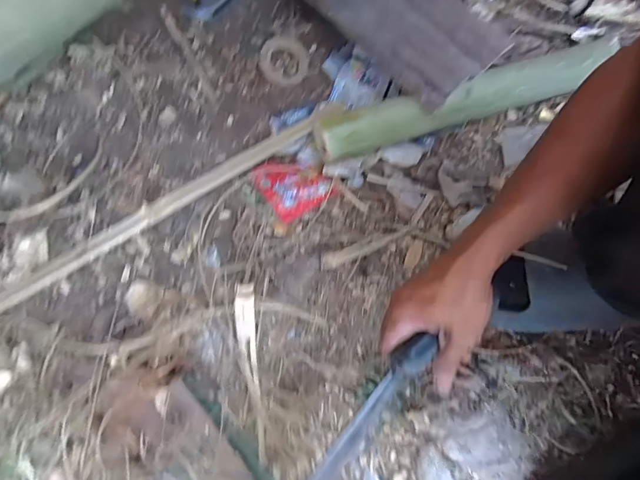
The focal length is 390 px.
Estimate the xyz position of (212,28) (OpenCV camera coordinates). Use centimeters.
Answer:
(-16.4, -32.2, 58.6)

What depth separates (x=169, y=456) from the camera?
0.399 metres

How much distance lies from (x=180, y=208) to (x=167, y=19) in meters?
0.287

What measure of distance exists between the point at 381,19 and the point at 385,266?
1.126ft

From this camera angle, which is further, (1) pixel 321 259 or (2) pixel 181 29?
(2) pixel 181 29

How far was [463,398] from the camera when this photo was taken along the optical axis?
46.1cm

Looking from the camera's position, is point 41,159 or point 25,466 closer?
point 25,466

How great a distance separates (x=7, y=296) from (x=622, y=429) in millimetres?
763

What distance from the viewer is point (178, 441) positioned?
0.412 m

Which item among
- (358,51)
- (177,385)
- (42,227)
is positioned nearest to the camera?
(177,385)

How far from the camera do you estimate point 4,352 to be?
472 millimetres

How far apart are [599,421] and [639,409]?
5.8 centimetres

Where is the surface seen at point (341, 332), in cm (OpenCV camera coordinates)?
(2.8, 12.0, 50.0)

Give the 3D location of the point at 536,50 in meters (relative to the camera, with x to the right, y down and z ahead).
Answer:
(0.343, -0.300, 0.611)

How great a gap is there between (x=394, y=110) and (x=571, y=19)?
385 millimetres

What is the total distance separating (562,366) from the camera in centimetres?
48.4

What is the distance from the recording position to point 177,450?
1.323 feet

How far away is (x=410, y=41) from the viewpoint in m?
0.530

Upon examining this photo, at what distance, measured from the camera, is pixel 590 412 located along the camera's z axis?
0.472 m

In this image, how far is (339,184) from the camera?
0.539m

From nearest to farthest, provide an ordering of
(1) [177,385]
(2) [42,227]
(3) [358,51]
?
1. (1) [177,385]
2. (2) [42,227]
3. (3) [358,51]

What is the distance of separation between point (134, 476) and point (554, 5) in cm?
88.1

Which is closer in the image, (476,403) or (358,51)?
(476,403)
